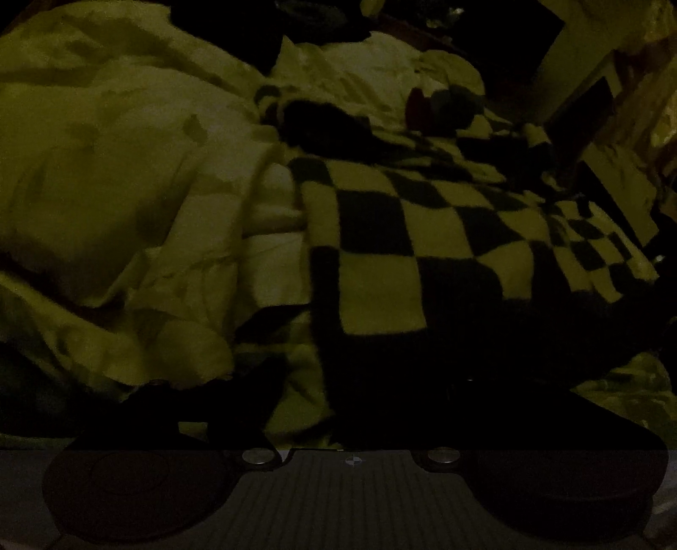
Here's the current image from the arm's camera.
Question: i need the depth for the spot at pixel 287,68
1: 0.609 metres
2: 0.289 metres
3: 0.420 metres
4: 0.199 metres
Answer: 3

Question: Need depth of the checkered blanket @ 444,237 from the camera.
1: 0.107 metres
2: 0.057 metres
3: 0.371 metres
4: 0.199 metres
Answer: 4

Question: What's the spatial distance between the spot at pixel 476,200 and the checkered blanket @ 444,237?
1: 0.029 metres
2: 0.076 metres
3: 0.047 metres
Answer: 2

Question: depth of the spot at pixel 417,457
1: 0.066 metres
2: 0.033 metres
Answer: 1

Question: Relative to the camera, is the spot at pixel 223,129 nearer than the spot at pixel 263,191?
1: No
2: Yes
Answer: 1

